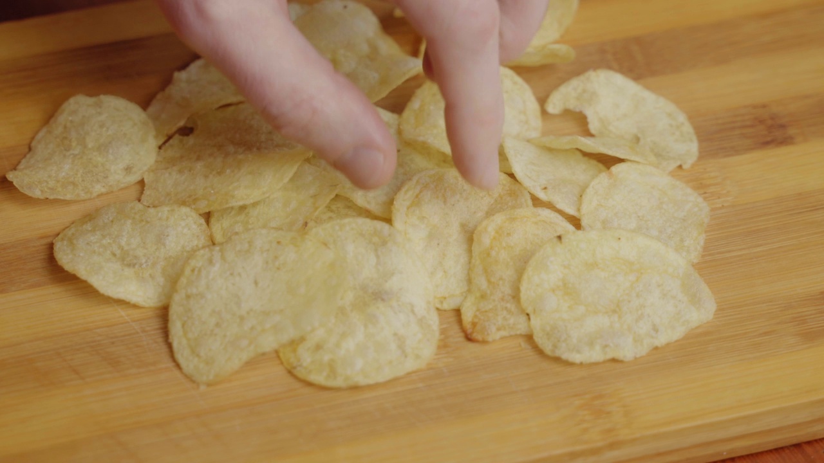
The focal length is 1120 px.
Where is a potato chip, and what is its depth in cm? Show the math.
Position in the image: (611, 296)
Edge pixels: (521, 296), (712, 296)
Span in the image = 712 − 521 = 191 px
Physical span ≈ 5.5 cm
Depth = focal length × physical span / span in the image = 1120 × 5.5 / 191 = 32.3 cm
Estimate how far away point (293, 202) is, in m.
0.342
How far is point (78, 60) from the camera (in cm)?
39.5
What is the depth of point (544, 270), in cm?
32.1
